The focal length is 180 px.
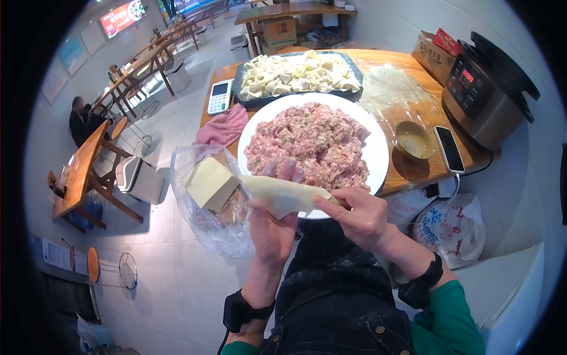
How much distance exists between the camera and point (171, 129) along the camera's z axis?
160.5cm

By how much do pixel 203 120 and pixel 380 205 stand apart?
1.820 ft

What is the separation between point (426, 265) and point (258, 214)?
28.9cm

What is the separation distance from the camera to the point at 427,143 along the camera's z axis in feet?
1.267

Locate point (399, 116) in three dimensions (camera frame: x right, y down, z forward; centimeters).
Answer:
(31.3, -21.2, 47.6)

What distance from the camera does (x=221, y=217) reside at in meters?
0.370

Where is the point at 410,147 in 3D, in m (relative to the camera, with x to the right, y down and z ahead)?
(0.294, -0.097, 0.406)

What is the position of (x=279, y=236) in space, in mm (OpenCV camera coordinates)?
(-29, 76, 258)

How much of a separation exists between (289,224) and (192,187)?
0.245 metres

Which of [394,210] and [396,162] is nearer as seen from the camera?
[396,162]

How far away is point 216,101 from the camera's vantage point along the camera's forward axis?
50.0 centimetres

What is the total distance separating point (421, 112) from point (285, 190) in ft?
1.900

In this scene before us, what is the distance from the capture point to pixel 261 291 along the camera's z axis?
0.257 metres

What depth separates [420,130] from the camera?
0.390m

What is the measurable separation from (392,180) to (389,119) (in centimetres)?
20.6

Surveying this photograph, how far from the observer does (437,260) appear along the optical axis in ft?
0.777

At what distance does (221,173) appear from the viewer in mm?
370

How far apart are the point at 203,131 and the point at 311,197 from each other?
35.9cm

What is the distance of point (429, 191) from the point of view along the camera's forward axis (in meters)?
0.746
